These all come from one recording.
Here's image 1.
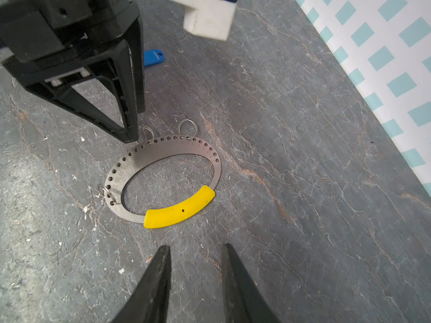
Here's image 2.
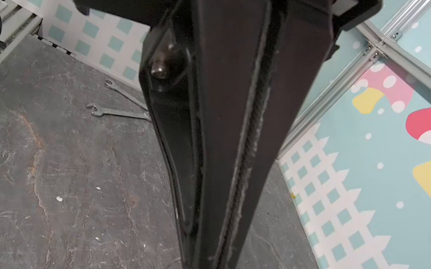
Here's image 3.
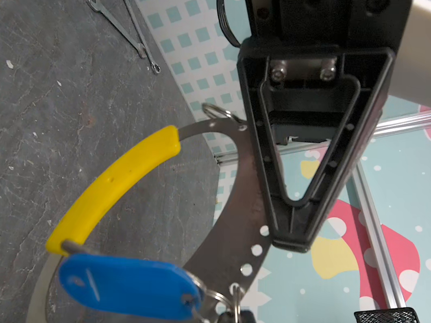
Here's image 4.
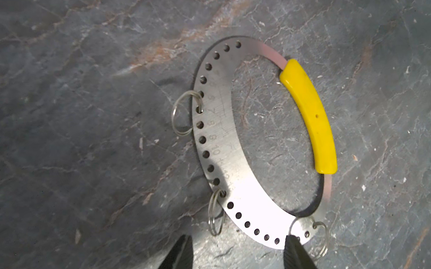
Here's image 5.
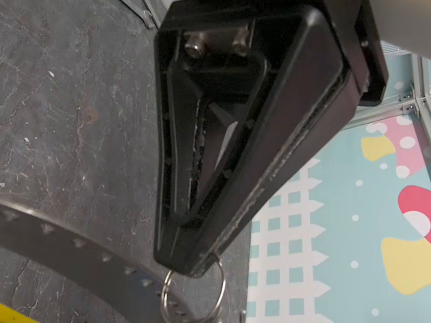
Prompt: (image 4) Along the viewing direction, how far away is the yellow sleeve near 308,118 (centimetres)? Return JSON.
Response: {"answer_cm": 14.2}

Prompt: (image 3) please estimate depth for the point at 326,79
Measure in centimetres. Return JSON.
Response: {"answer_cm": 11.6}

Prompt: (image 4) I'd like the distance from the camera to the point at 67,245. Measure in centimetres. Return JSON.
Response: {"answer_cm": 10.9}

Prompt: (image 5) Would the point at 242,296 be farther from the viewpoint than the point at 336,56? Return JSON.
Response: {"answer": true}

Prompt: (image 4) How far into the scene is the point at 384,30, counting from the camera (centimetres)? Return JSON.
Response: {"answer_cm": 16.9}

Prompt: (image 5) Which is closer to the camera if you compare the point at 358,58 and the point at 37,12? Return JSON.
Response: {"answer": "point at 358,58"}

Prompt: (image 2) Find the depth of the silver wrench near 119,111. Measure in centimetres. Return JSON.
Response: {"answer_cm": 60.4}

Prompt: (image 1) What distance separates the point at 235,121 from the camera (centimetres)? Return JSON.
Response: {"answer_cm": 26.0}

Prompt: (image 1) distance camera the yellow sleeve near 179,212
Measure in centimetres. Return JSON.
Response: {"answer_cm": 19.0}

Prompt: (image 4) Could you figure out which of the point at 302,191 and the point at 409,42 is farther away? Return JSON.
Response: {"answer": "point at 409,42"}

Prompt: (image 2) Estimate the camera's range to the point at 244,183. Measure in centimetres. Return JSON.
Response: {"answer_cm": 8.8}

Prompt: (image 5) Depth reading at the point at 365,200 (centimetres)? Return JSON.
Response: {"answer_cm": 71.4}

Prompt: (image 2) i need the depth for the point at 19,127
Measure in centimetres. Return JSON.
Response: {"answer_cm": 43.9}

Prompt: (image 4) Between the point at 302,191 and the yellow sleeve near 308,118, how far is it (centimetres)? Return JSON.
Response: {"answer_cm": 4.9}

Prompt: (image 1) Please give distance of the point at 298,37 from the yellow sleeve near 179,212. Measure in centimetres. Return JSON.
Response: {"answer_cm": 40.8}

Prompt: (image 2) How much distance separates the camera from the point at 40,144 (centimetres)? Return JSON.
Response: {"answer_cm": 44.2}

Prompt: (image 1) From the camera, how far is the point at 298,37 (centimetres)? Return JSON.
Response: {"answer_cm": 38.7}

